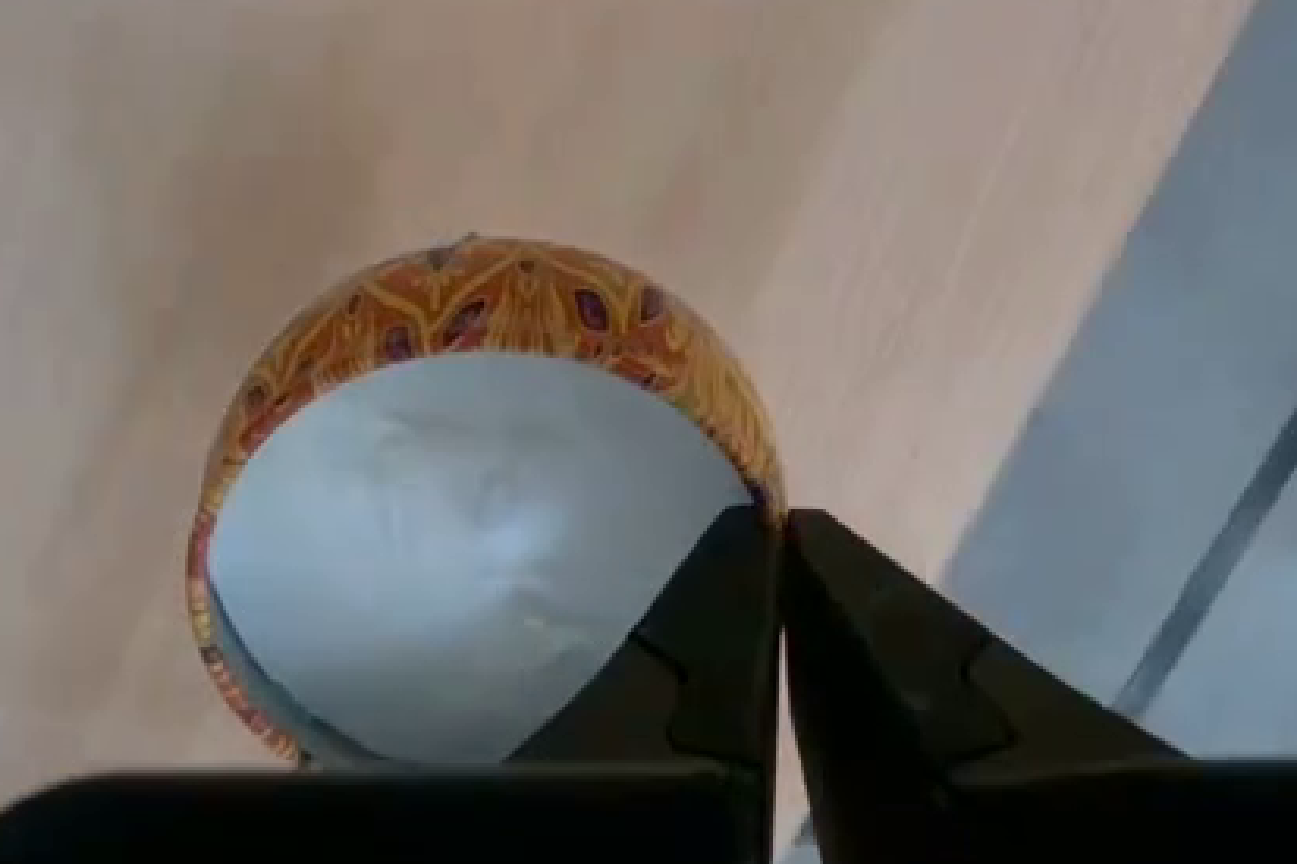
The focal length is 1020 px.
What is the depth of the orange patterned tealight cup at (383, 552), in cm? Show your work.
Actual size ≈ 6.3 cm
Endpoints: (224, 696), (671, 295)
Apparent size = √((671 - 224)² + (696 - 295)²) = 601 px
Distance from the camera = focal length · actual size / apparent size = 1020 · 6.3 / 601 = 10.7 cm
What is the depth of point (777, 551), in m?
0.094
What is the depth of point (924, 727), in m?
0.061
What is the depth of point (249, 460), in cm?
10.4
